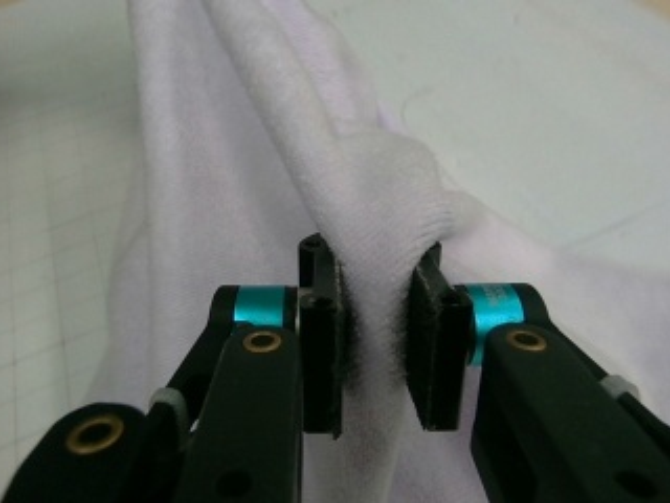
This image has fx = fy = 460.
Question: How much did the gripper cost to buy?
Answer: Can't tell from the photo

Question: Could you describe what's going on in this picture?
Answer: A black two-fingered gripper with shiny teal bands has a fold of pale, whitish-lavender fabric between its jaws, above a light surface with grid lines on the left.

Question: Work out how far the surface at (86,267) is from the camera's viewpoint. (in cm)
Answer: 24.1

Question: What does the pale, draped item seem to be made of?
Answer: Soft woven or knitted fabric

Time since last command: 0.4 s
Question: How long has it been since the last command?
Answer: 0.4 s

